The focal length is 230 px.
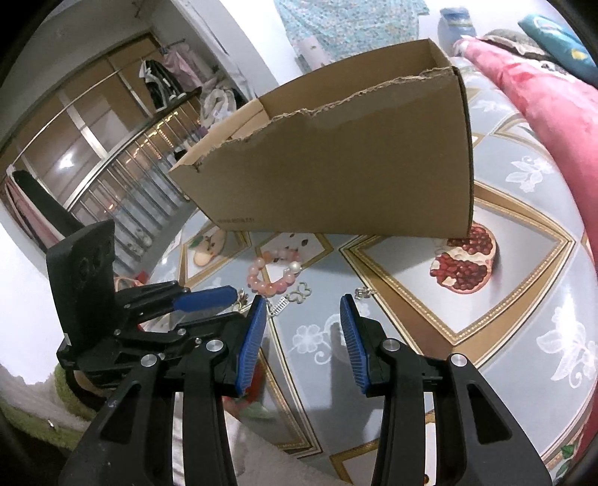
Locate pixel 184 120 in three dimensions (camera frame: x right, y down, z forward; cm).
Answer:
(-146.2, -151.3, 219.2)

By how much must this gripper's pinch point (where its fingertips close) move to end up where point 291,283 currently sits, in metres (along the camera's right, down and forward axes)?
(-0.013, -0.006, 0.056)

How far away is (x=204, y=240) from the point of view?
0.32 metres

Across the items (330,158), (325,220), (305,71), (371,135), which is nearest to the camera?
(371,135)

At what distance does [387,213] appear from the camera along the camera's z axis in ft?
0.48

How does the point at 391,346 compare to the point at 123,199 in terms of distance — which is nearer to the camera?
the point at 391,346

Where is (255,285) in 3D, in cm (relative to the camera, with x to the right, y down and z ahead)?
(-4.4, 3.5, 19.7)

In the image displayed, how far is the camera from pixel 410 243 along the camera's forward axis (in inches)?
6.06

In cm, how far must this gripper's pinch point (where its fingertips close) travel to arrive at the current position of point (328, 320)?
2.8

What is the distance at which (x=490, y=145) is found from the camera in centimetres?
15.5

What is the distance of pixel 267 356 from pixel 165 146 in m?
2.81

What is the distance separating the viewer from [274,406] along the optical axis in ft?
0.41

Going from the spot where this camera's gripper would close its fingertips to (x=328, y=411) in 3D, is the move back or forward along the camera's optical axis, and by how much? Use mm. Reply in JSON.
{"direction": "back", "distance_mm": 21}

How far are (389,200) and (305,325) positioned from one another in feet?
0.33

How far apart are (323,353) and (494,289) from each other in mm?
115

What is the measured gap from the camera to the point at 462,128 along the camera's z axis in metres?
0.08

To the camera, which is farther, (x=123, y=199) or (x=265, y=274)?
(x=123, y=199)

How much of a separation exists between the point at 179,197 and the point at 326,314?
2.72m

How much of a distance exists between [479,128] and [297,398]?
308 millimetres

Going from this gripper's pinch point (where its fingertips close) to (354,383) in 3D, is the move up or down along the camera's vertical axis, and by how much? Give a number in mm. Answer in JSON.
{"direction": "down", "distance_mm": 43}

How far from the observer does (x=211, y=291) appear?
0.19m

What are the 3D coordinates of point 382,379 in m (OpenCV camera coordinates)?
(0.025, 0.044, 0.063)

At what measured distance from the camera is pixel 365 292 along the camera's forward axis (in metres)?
0.15

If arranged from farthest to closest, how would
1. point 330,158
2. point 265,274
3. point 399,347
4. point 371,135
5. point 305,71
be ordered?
point 305,71 → point 265,274 → point 330,158 → point 371,135 → point 399,347

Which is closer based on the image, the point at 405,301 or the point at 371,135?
the point at 371,135

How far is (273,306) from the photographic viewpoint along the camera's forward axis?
0.18 m

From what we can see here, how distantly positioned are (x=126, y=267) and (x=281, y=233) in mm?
2508
